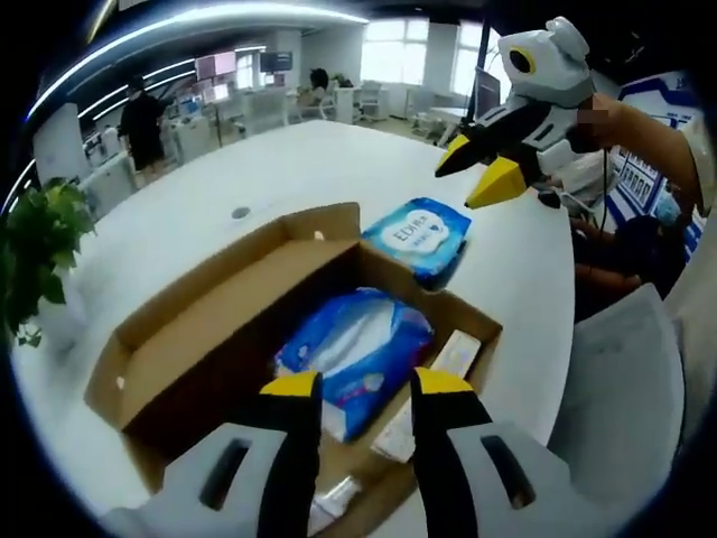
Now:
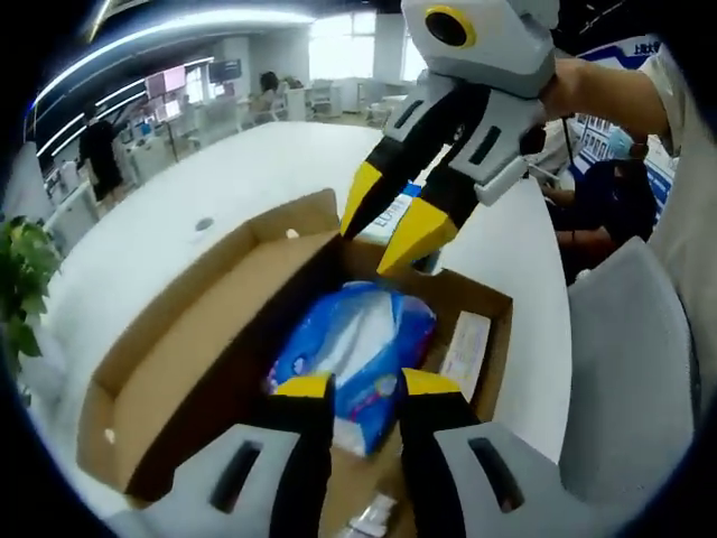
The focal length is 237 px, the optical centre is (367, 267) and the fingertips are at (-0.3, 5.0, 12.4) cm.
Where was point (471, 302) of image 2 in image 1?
[465, 323]
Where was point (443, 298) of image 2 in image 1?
[441, 315]
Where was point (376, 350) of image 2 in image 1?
[371, 350]
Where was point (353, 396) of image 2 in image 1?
[343, 385]
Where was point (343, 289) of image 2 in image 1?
[354, 293]
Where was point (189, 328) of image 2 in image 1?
[214, 305]
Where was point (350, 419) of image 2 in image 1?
[337, 405]
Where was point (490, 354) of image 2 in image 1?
[471, 375]
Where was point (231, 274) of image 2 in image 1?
[260, 262]
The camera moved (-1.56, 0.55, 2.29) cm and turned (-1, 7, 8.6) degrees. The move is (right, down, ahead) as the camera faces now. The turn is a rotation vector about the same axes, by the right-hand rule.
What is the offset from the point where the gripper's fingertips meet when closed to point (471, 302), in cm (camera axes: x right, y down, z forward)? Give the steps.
In image 1: (465, 323)
Lens distortion: small
Without the rotation = (465, 323) rotated by (1, -7, -8.6) degrees = (439, 304)
Disparity in x = 439 - 471 = -32 px
Pixels from centre = 439 - 367 = 72 px
Depth = (focal length * move right - pixels from centre * move ahead) / disparity = (237 * (-1.56) - 72 * 2.29) / (-32) = (-369.72 - 164.88) / (-32) = -534.6 / (-32) = 16.7 cm
Right of the camera ~ 7.9 cm
Down from the camera ~ 2.7 cm
From the fingertips = (right, down, depth) - fingertips = (7.9, 2.7, 16.7) - (-0.3, 5.0, 12.4) = (8.2, -2.3, 4.3) cm
Would closing now pinch that exact spot? no
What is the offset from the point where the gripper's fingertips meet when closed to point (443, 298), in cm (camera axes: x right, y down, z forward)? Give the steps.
In image 1: (441, 315)
Lens distortion: small
Without the rotation = (441, 315) rotated by (1, -7, -8.6) degrees = (416, 300)
Disparity in x = 416 - 443 = -27 px
Pixels from centre = 416 - 367 = 49 px
Depth = (focal length * move right - pixels from centre * move ahead) / disparity = (237 * (-1.56) - 49 * 2.29) / (-27) = (-369.72 - 112.21) / (-27) = -481.93 / (-27) = 17.8 cm
Right of the camera ~ 6.0 cm
Down from the camera ~ 2.5 cm
From the fingertips = (right, down, depth) - fingertips = (6.0, 2.5, 17.8) - (-0.3, 5.0, 12.4) = (6.3, -2.5, 5.4) cm
Would closing now pinch that exact spot? no
